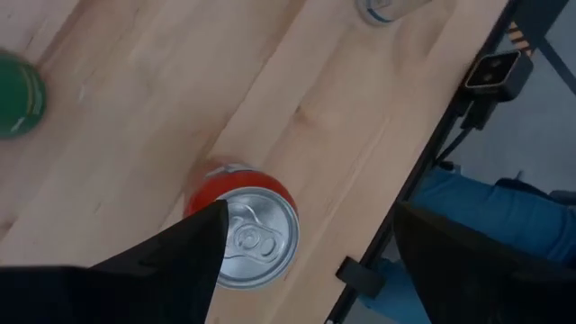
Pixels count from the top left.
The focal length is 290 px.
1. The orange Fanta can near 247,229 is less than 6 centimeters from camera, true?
No
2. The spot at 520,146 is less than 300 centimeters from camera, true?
Yes
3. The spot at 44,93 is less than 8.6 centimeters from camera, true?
No
